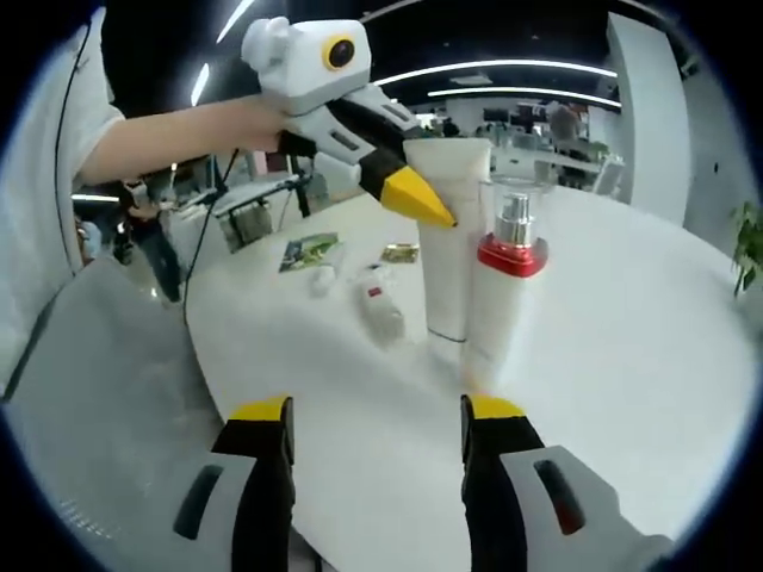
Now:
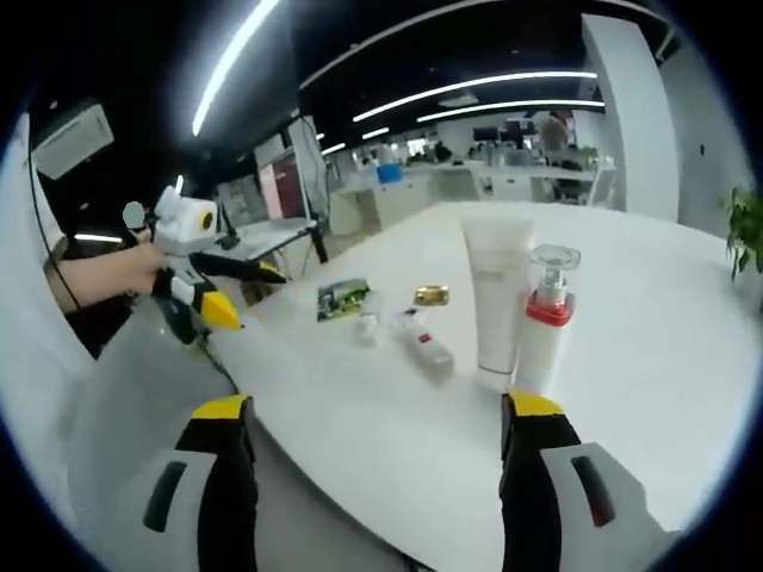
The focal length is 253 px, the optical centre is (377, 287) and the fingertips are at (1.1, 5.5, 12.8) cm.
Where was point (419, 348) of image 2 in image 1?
[367, 302]
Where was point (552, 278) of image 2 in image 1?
[511, 208]
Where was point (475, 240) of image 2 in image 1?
[424, 163]
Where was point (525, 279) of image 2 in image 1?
[479, 212]
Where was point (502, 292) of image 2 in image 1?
[454, 230]
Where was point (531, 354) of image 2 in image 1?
[486, 315]
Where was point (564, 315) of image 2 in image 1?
[528, 261]
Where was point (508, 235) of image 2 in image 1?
[461, 157]
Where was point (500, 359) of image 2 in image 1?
[452, 322]
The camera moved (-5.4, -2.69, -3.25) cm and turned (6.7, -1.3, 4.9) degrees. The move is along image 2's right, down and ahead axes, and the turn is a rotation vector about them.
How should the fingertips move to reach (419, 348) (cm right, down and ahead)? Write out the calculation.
Match in image 1: (367, 302)
Lens distortion: small
Corrected for the turn = (367, 302) rotated by (-6.7, 1.3, -4.9) degrees = (375, 333)
Parallax in x = 375 - 419 = -44 px
Pixels from centre = 375 - 377 = -2 px
Depth = (focal length · move right - pixels from centre · move ahead) / parallax = (253 · (-5.4) - (-2) · (-3.25)) / (-44) = (-1366.2 - 6.5) / (-44) = -1372.7 / (-44) = 31.2 cm
Right of the camera ≈ 5.3 cm
Down from the camera ≈ 7.8 cm
Offset = (right, down, depth) - fingertips = (5.3, 7.8, 31.2) - (1.1, 5.5, 12.8) = (4.2, 2.3, 18.4) cm
Is that point where the fingertips would close? no
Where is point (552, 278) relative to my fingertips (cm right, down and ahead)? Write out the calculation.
Match in image 1: (511, 208)
Lens distortion: too large to triangulate
Estimated depth ≈ 15.0 cm
Right of the camera ≈ 12.6 cm
Down from the camera ≈ -0.7 cm
Offset = (right, down, depth) - fingertips = (12.6, -0.7, 15.0) - (1.1, 5.5, 12.8) = (11.5, -6.2, 2.2) cm
Is that point where the fingertips would close? no
